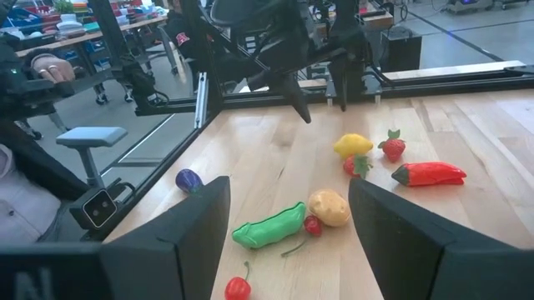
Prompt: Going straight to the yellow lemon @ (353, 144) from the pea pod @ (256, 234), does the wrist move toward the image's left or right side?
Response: right

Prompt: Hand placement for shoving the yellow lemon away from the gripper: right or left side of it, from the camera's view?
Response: left

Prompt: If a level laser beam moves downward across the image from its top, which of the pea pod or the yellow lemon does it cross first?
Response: the yellow lemon

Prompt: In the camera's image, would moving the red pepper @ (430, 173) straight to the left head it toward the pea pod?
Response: yes

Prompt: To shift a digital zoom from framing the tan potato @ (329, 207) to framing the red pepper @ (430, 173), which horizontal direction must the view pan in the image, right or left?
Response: right

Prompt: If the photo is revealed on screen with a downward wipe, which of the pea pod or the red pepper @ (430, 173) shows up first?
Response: the red pepper

